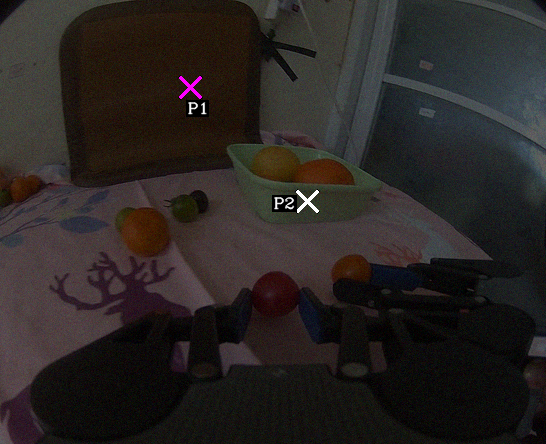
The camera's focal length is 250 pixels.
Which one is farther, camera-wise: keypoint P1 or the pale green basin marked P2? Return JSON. {"value": "keypoint P1"}
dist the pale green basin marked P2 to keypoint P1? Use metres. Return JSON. {"value_m": 0.328}
